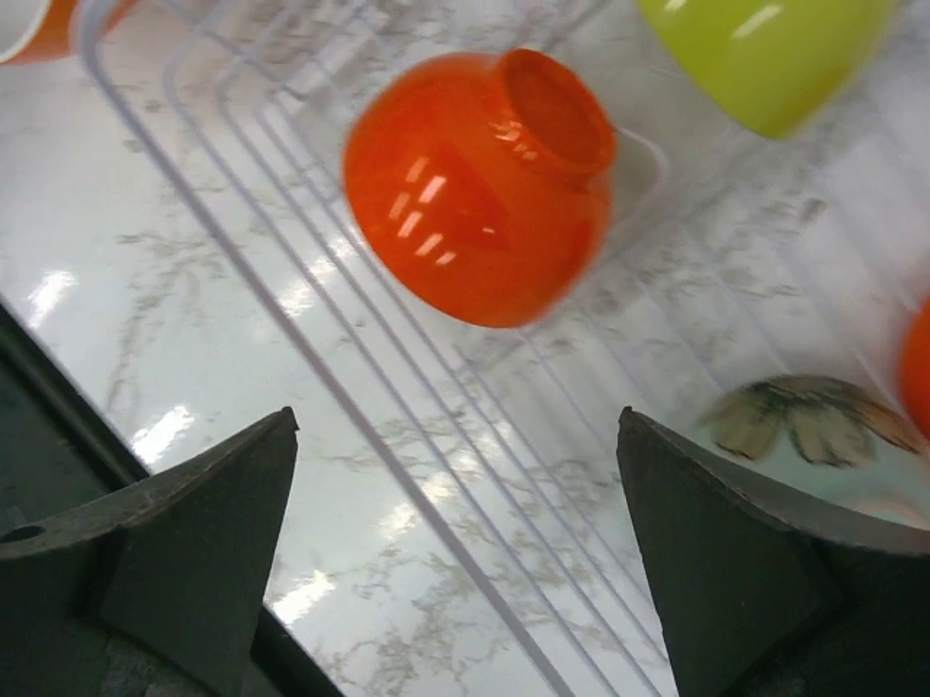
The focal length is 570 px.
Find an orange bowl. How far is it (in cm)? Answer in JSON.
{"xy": [475, 166], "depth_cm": 18.6}
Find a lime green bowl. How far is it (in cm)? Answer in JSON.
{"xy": [770, 58], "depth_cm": 17.6}
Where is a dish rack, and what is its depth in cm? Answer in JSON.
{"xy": [757, 257], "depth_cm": 28.0}
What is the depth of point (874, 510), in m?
0.208
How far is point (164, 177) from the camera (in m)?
0.331
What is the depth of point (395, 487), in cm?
33.2
